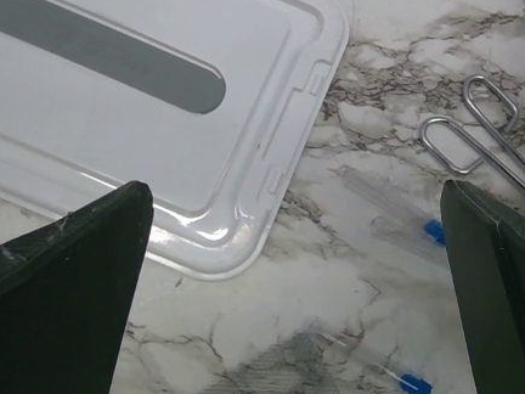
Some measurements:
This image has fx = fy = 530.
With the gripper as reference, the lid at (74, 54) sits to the left.
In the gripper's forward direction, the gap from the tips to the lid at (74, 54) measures seventeen centimetres.
